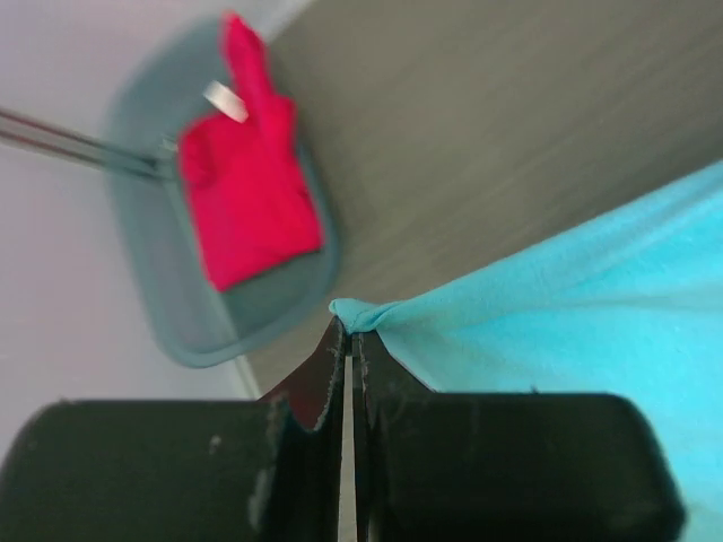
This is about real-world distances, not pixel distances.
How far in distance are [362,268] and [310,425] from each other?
0.436 meters

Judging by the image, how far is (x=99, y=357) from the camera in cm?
44.2

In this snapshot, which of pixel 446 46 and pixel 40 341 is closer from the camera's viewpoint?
pixel 40 341

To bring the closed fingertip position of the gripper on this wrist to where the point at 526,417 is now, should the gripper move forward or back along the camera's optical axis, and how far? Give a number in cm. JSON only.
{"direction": "back", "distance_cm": 11.5}

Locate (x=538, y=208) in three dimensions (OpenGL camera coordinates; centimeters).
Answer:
(16.0, 6.0, -40.4)

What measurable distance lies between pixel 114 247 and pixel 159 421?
572 millimetres

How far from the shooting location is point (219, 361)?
45.5 cm

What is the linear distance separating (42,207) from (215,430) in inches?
22.20

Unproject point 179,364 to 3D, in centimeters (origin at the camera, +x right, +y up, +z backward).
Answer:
(-21.5, -10.6, -51.7)

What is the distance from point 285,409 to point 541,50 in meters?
0.467

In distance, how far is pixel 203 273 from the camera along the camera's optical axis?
0.570 meters

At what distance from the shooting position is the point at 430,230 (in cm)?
44.6

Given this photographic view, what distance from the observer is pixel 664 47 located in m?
0.368

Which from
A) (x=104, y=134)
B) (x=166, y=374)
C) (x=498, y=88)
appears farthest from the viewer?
(x=104, y=134)

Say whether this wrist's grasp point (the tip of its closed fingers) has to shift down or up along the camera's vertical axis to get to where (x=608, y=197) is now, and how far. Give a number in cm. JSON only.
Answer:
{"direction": "up", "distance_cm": 8.4}

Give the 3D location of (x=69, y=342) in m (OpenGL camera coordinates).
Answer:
(-0.283, -0.067, -0.423)

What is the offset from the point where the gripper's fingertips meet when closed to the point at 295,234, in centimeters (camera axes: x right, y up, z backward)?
(-6.9, 6.0, -32.9)

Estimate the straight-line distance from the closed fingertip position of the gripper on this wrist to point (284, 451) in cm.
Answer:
11.2

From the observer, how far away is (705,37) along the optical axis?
14.04 inches

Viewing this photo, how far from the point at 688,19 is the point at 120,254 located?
61.4 cm

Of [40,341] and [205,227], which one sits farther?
[205,227]

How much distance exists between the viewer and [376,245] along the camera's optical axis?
472mm

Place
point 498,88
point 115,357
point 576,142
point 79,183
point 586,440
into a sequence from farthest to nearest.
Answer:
point 79,183 → point 115,357 → point 498,88 → point 576,142 → point 586,440

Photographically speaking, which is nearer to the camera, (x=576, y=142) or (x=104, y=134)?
(x=576, y=142)

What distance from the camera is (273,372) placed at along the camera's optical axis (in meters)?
0.520

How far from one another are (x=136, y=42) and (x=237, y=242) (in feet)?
0.815

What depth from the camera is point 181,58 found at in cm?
51.8
